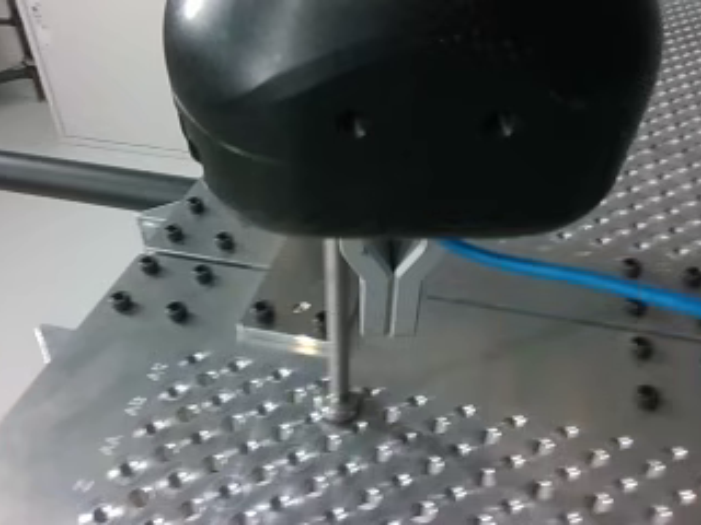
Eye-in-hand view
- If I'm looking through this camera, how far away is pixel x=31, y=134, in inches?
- It's 74.4 inches away.
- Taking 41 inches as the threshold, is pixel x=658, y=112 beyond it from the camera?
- no
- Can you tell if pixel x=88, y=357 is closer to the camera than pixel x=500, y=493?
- no
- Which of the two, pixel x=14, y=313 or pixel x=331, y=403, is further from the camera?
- Farther: pixel x=14, y=313
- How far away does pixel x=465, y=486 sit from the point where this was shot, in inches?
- 9.6 inches.
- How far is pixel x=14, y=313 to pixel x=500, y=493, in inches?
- It's about 52.1 inches.
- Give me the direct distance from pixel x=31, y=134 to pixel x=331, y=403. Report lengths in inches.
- I get 74.9 inches.
